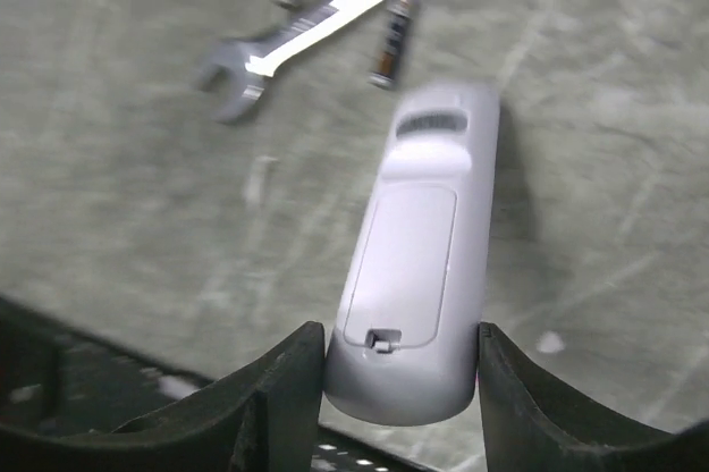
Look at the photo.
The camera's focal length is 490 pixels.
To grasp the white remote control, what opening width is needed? It's about 40 millimeters across.
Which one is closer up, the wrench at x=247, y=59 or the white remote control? The white remote control is in front.
